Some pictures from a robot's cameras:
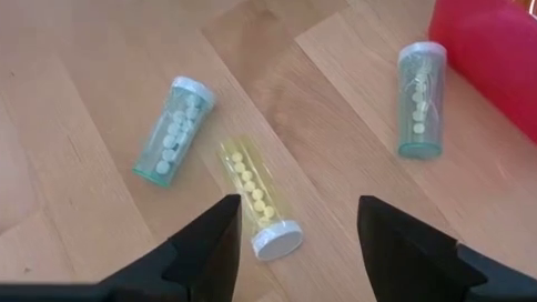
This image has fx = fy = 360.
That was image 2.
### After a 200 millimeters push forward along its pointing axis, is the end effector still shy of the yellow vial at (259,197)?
no

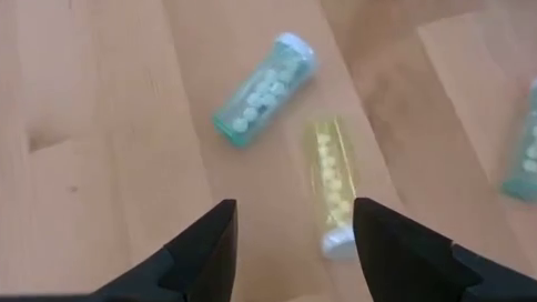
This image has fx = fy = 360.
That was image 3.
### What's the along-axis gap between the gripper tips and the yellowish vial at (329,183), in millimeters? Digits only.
76

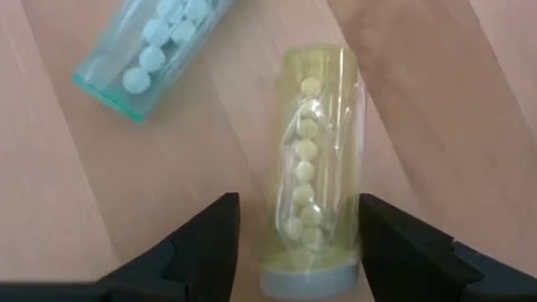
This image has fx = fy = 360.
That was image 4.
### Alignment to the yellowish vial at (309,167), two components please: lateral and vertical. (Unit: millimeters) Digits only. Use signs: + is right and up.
[2, 14]

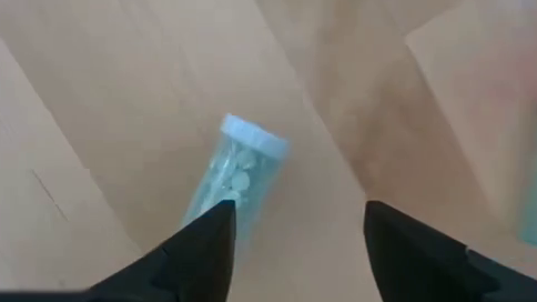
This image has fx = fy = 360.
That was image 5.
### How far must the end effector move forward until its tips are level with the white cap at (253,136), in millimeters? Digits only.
23

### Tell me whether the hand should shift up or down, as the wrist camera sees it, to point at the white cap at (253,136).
up

